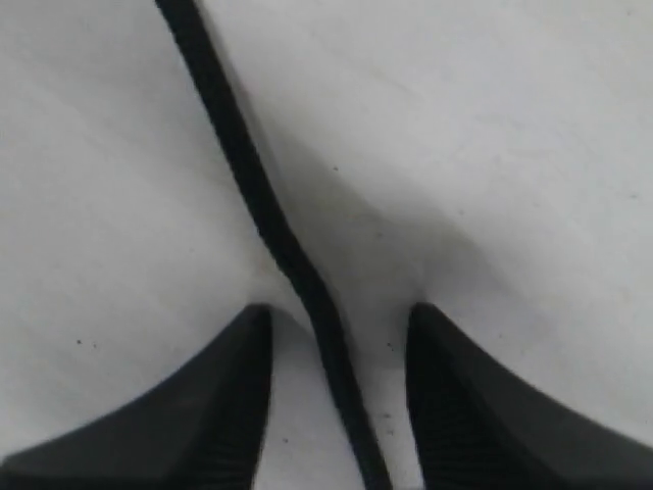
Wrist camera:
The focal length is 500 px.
From where this photo was taken, how far away is the spot at pixel (240, 194)? Tell me briefly.
=> Somewhere near 122 mm.
Give me the range from the camera to the spot at pixel (306, 126). Answer in a sentence.
=> It's 118 mm away.
how far the spot at pixel (33, 86) from the spot at pixel (198, 47)
Answer in a sentence.
=> I'd say 38 mm.
How much is the distance from the spot at pixel (240, 194) to the spot at pixel (306, 126)? Tell me briefly.
=> Around 23 mm, point to point.
From where this photo was taken, how far away is the spot at pixel (198, 47)? Tell me briefly.
=> Approximately 111 mm.
